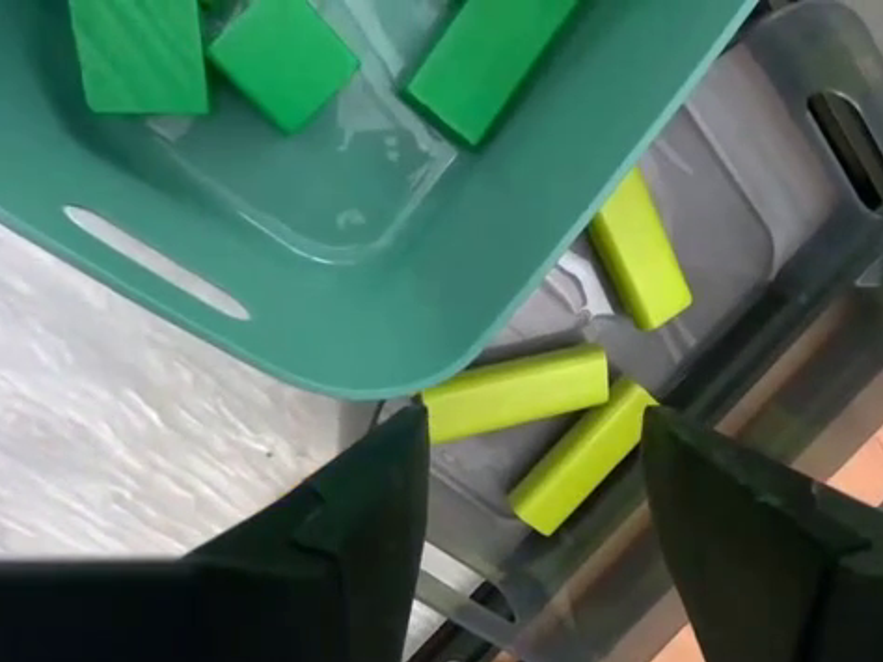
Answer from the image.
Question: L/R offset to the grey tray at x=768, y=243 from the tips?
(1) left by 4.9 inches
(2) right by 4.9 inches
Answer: (2) right by 4.9 inches

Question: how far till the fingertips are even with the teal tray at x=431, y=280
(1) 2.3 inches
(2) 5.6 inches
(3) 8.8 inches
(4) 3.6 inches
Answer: (4) 3.6 inches

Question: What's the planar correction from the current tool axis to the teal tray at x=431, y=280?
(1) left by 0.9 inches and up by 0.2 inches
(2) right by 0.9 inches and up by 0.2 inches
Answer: (1) left by 0.9 inches and up by 0.2 inches

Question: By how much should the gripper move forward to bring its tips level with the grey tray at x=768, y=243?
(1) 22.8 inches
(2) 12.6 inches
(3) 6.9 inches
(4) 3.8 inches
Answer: (3) 6.9 inches

